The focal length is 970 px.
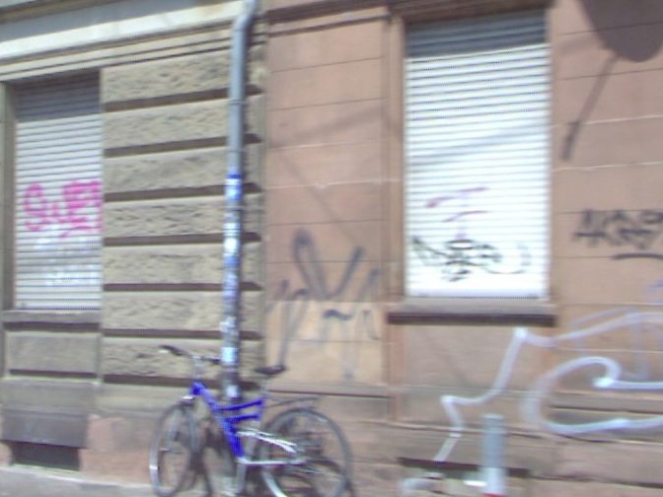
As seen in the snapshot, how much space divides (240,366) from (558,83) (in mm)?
2921

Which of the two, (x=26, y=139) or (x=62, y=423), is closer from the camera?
(x=62, y=423)

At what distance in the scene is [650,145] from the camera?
6.35 m

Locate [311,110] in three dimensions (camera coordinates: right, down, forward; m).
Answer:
(-0.17, -0.97, 7.25)

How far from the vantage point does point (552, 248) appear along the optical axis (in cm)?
663

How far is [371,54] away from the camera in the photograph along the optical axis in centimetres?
708

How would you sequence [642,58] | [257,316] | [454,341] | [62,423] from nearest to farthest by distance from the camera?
1. [642,58]
2. [454,341]
3. [257,316]
4. [62,423]

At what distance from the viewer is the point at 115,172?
7823 millimetres

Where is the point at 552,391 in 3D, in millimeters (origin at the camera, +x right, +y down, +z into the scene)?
(1407, 902, 6532)

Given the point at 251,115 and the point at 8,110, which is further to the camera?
the point at 8,110

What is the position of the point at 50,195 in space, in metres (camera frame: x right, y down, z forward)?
(-2.50, -0.45, 8.40)

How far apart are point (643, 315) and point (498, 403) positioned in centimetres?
104

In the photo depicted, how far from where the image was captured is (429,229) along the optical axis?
23.4 feet

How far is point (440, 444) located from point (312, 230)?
5.67ft

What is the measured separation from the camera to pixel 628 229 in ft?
21.0

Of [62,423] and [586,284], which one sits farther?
[62,423]

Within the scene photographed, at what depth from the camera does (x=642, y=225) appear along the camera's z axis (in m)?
6.34

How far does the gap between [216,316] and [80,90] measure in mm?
2461

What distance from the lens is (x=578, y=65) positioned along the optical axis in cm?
653

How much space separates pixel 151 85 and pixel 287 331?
2.24m

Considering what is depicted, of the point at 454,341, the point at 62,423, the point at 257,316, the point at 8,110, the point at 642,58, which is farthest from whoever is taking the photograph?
the point at 8,110

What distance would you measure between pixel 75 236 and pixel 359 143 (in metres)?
2.76

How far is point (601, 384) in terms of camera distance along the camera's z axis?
6378mm
